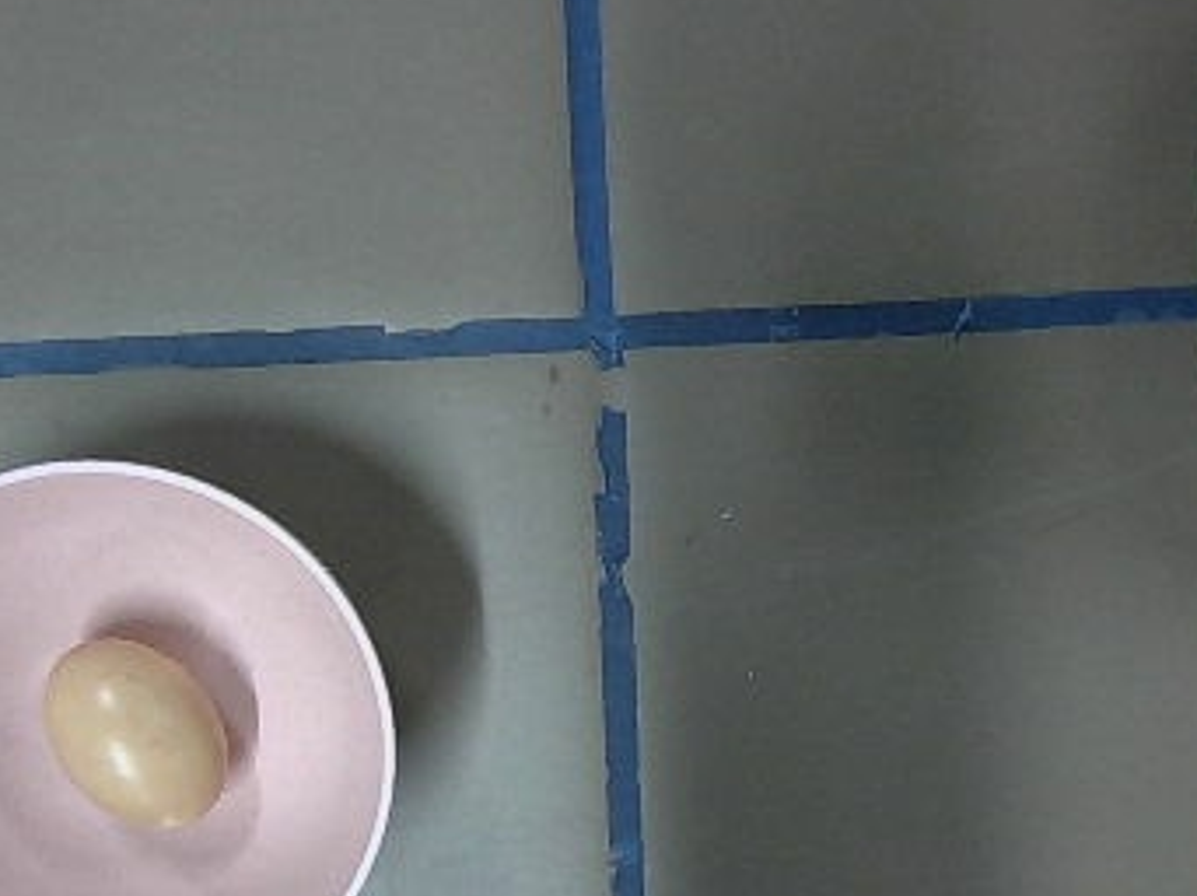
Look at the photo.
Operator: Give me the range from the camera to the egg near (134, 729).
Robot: I'd estimate 17.6in.
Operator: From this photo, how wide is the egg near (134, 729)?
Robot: Probably around 2.3in.
